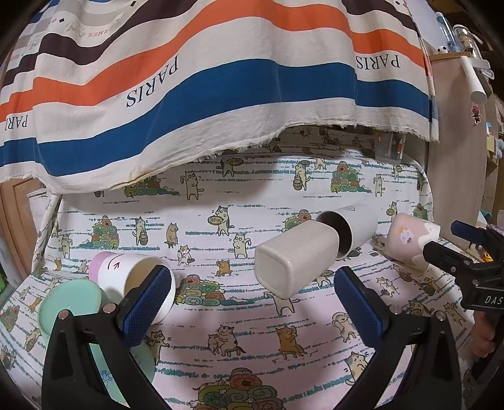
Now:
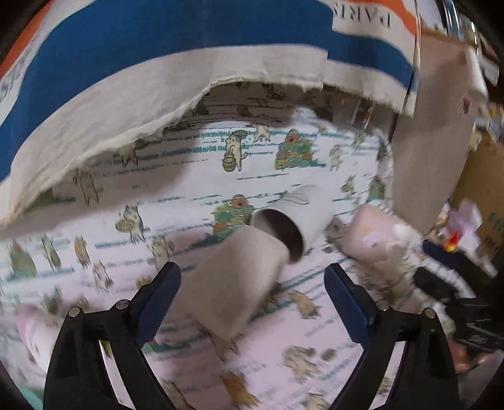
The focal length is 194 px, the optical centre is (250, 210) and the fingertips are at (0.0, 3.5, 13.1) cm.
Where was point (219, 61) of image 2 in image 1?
[289, 111]
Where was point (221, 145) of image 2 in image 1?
[292, 170]
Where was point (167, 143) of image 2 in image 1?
[255, 164]
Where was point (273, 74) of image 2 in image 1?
[322, 118]
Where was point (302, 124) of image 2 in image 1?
[350, 159]
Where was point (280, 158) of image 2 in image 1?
[334, 183]
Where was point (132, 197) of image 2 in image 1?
[225, 200]
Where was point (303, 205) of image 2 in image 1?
[351, 211]
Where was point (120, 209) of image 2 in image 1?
[214, 207]
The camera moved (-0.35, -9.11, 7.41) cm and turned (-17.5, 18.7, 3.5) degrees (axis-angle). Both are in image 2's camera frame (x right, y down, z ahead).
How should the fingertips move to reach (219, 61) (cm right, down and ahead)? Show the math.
Same point in image 1: (289, 111)
Lens distortion: too large to triangulate
Estimated depth: about 14.3 cm
Right of the camera: about -3.0 cm
Down from the camera: about -14.3 cm
From the fingertips = (right, down, depth) - fingertips = (-3.0, -14.3, 14.3) - (0.0, 3.5, 13.1) = (-3.0, -17.8, 1.2) cm
Would the fingertips close on that exact spot? no
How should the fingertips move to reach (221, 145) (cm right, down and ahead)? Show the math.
Same point in image 1: (292, 170)
Lens distortion: small
Corrected for the turn = (292, 170) rotated by (17.5, -18.7, -3.5) degrees = (224, 102)
Disparity in y = 102 - 145 = -43 px
Pixels from centre = 102 - 210 = -108 px
Depth = (focal length * move down - pixels from centre * move ahead) / disparity = (194 * (-9.11) - (-108) * 7.41) / (-43) = (-1767.34 - (-800.28)) / (-43) = -967.06 / (-43) = 22.5 cm
Right of the camera: about -3.6 cm
Down from the camera: about -7.9 cm
From the fingertips = (right, down, depth) - fingertips = (-3.6, -7.9, 22.5) - (0.0, 3.5, 13.1) = (-3.6, -11.4, 9.4) cm
Would the fingertips close on that exact spot? no
